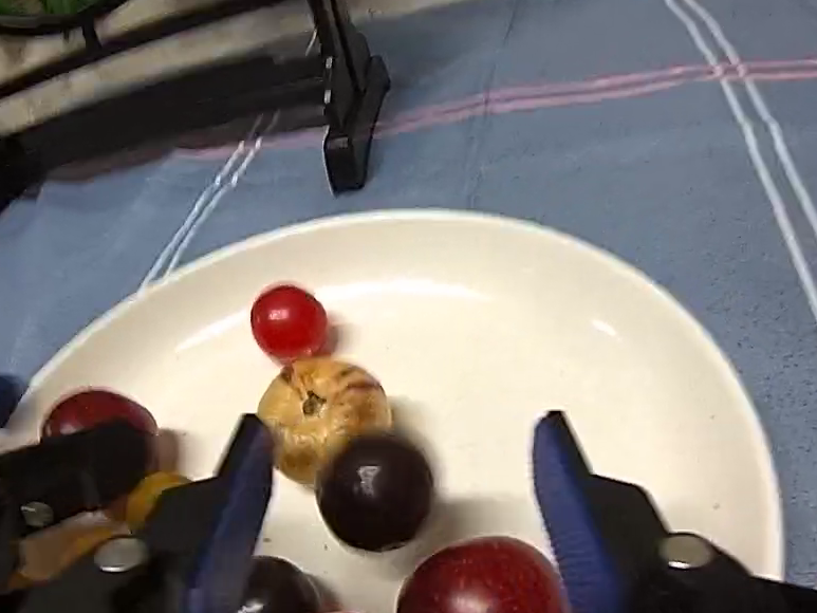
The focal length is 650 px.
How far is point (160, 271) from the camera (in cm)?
33.2
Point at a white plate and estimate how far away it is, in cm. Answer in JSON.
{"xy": [628, 336], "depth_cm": 18.7}
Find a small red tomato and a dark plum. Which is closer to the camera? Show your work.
Small red tomato: at (290, 320), depth ≈ 22.8 cm
Dark plum: at (374, 489), depth ≈ 14.4 cm
Compare the depths: 14.4 < 22.8
Closer: dark plum
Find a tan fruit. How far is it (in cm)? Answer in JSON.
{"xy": [323, 410], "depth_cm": 18.2}
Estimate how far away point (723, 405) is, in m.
0.151
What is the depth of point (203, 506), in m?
0.088
